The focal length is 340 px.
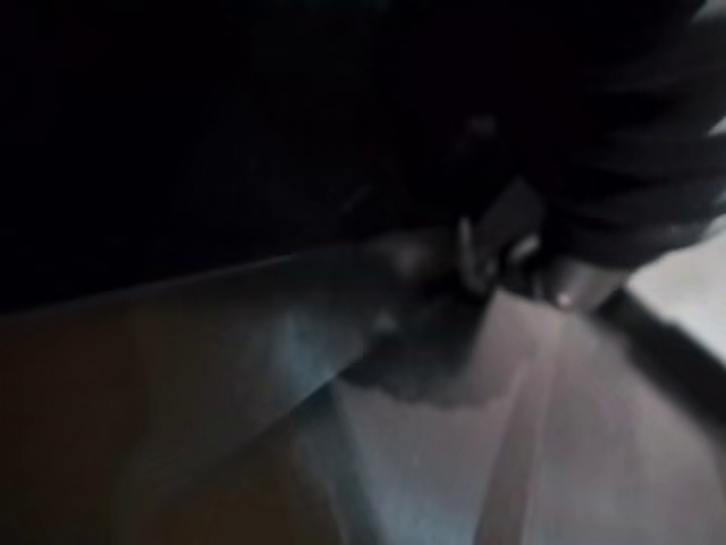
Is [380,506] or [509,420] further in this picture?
[509,420]

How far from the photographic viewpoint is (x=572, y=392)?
0.346 feet

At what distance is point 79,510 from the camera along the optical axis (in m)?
0.035

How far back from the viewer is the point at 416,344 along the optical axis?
8.2cm

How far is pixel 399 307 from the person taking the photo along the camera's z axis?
0.284ft

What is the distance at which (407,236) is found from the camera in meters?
0.102

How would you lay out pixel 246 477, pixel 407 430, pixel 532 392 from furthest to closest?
pixel 532 392, pixel 407 430, pixel 246 477

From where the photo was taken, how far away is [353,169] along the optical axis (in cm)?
8.9

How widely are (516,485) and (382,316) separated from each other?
4.6cm

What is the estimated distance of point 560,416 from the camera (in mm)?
96

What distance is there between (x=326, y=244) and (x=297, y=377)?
3.7 cm

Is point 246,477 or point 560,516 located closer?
point 246,477

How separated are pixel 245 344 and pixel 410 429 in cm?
3.5

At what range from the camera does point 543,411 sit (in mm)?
93

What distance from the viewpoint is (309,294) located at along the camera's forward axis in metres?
0.075

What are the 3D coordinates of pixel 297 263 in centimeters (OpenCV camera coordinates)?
(-1.7, -0.4, 7.9)

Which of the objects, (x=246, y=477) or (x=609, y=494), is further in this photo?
(x=609, y=494)

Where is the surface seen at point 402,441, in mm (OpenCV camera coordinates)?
(5, 29, 64)

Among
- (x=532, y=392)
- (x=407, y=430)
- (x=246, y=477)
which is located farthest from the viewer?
(x=532, y=392)

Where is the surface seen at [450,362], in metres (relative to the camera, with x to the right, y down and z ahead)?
(0.019, 0.019, 0.084)

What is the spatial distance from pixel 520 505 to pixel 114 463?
72 millimetres

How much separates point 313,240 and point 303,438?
4.7 cm
